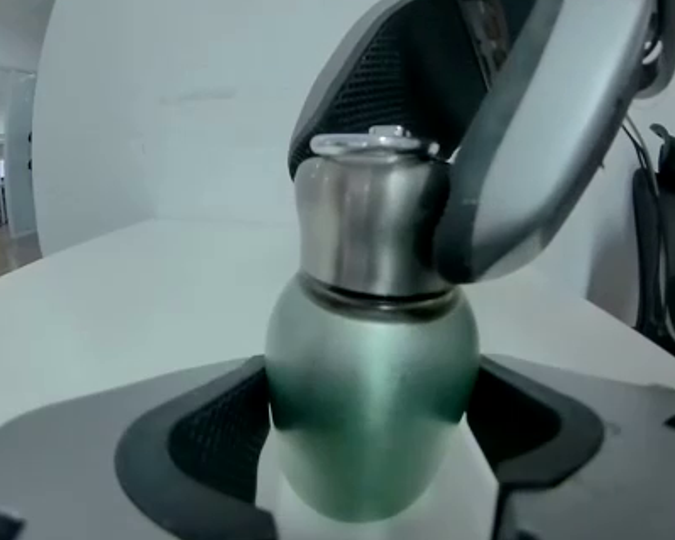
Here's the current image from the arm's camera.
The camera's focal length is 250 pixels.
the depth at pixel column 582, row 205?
Estimated at 53.1 cm.
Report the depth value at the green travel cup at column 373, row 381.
I'd estimate 7.8 cm.
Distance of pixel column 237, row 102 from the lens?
Roughly 47.3 cm.
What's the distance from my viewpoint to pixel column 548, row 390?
Roughly 6.2 cm from the viewpoint.
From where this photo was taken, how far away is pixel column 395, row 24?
About 7.5 cm.
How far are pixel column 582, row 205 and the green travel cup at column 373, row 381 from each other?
It's about 85.8 cm.
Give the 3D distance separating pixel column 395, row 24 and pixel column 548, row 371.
Approximately 15.0 cm.
